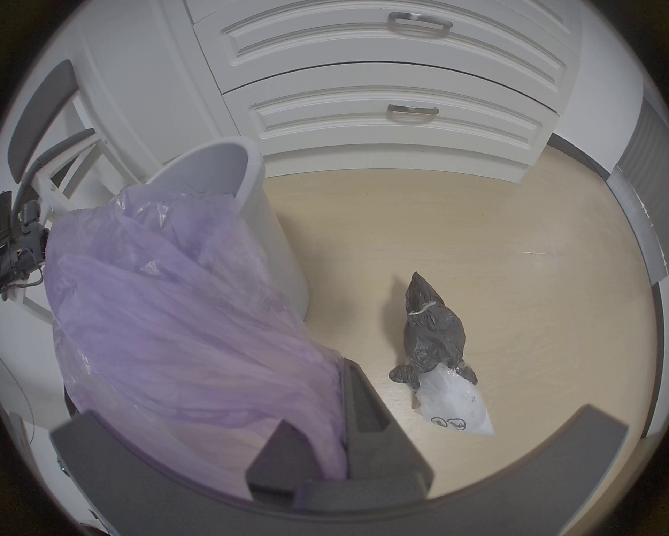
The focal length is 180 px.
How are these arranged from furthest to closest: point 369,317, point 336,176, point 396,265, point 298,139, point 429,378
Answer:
point 336,176
point 298,139
point 396,265
point 369,317
point 429,378

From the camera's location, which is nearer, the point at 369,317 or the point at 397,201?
the point at 369,317

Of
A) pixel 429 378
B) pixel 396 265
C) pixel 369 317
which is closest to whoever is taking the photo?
pixel 429 378

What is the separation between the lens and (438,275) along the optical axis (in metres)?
0.301

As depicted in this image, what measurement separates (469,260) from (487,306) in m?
0.093

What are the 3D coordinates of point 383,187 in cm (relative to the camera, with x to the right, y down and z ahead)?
(12.1, -19.9, 41.4)

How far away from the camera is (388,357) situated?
10.09 inches

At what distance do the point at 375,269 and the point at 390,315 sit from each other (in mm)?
87

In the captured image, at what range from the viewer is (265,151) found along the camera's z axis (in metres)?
0.396

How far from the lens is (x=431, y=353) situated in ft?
0.516

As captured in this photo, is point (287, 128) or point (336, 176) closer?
point (287, 128)

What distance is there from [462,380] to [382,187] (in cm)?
41.3

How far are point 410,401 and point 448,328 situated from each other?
139 mm

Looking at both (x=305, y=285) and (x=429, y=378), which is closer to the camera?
(x=429, y=378)

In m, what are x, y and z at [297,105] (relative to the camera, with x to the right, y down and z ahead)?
(-0.077, -0.342, 0.297)

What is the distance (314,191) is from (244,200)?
14.97 inches

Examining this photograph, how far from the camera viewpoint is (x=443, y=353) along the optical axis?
0.498 ft

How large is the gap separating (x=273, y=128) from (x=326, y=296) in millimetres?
397

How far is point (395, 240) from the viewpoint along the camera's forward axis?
0.344 metres

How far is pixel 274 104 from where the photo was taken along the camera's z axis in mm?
293

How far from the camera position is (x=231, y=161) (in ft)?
0.530

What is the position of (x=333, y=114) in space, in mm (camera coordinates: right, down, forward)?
(-1, -327, 314)

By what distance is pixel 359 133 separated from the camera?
0.350 m
